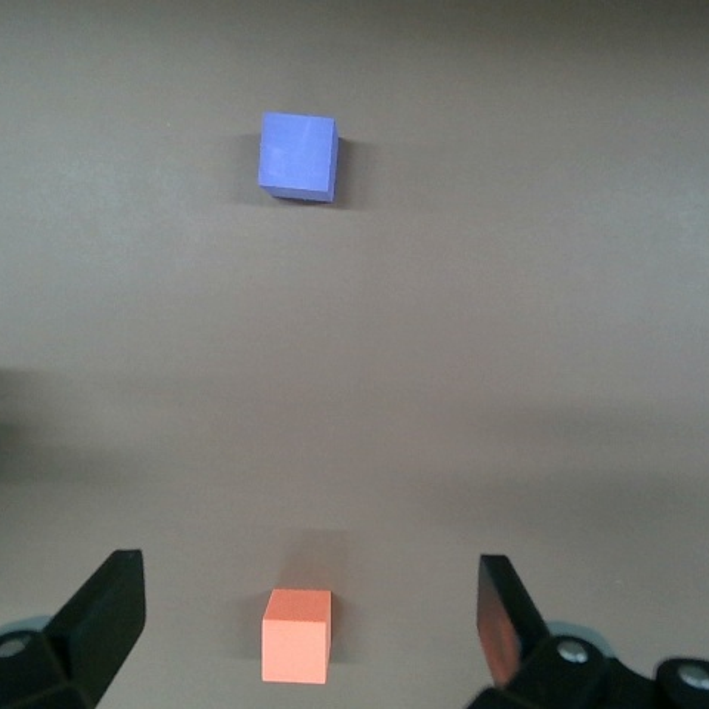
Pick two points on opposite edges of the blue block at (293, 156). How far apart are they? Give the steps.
True span ≈ 6.2 cm
Opposite edges: (261, 154), (336, 160)
Apparent span = sqrt((336 - 261)^2 + (160 - 154)^2) = 75 px
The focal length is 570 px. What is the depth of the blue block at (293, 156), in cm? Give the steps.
Depth = focal length * true span / apparent span = 570 * 6.2 / 75 = 47.1 cm
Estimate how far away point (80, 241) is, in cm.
54.1
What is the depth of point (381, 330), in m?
0.547
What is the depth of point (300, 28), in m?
0.512
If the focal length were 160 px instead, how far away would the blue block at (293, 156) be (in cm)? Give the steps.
Depth = focal length * true span / apparent span = 160 * 6.2 / 75 = 13.2 cm
